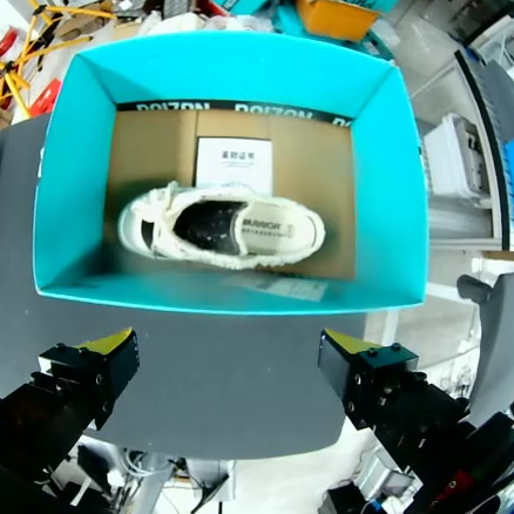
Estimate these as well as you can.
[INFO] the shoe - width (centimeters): 8.5
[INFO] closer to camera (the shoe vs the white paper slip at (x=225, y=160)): shoe
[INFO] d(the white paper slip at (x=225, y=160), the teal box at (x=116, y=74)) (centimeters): 20.5
